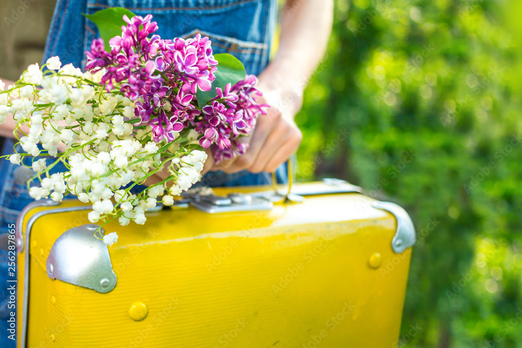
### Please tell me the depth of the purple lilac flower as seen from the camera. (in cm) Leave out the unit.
52.4

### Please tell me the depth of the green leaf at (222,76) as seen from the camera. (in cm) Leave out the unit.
55.6

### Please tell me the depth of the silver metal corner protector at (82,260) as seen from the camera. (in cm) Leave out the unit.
53.7

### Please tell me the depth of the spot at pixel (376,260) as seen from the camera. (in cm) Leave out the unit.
67.9

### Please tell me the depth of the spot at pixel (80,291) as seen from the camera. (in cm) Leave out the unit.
53.7

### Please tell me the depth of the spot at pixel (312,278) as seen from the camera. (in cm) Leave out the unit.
64.1

